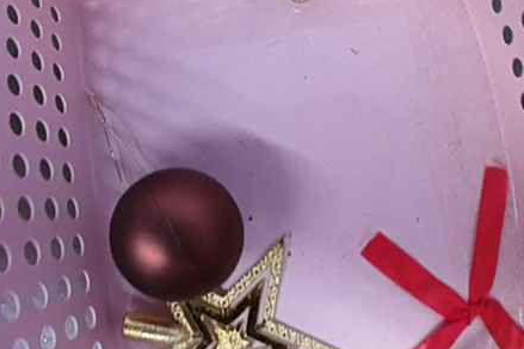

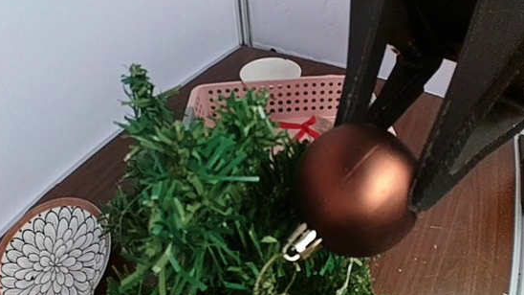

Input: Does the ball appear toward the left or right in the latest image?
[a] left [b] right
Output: b
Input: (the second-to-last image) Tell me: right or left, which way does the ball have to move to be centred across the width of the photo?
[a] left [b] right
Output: b
